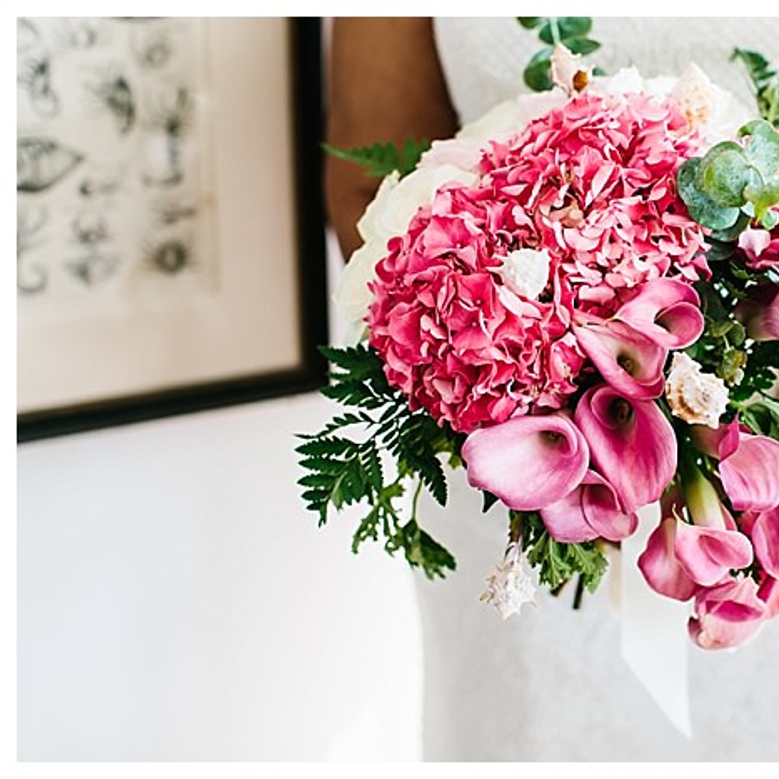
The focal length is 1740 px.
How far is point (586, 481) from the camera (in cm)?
97.3
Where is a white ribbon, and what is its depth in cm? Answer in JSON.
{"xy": [653, 629], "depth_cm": 119.1}
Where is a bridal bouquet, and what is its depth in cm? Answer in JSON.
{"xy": [634, 324], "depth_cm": 96.2}
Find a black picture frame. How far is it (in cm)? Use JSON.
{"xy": [301, 267], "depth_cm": 154.2}
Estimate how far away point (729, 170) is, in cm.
97.9
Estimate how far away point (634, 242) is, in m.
0.981
